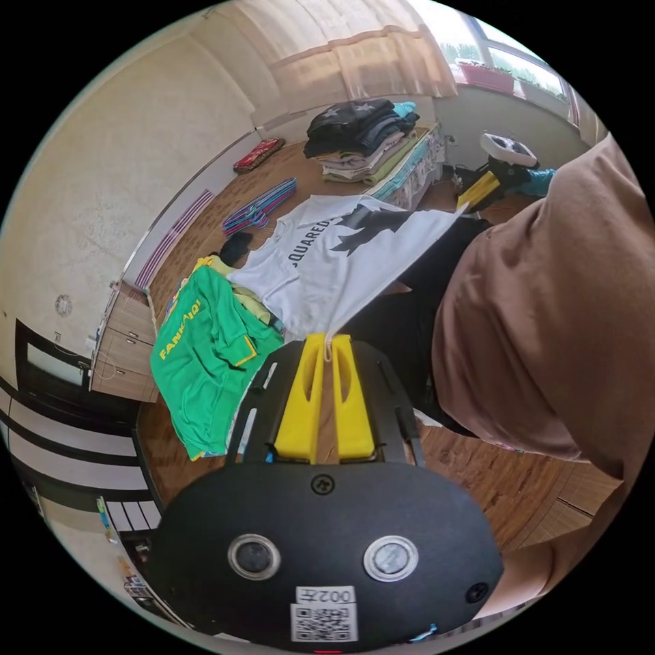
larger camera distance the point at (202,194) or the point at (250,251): the point at (202,194)
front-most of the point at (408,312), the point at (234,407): the point at (408,312)
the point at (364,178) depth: 86.2cm
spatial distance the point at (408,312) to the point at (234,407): 75.4cm
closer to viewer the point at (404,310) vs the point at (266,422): the point at (266,422)
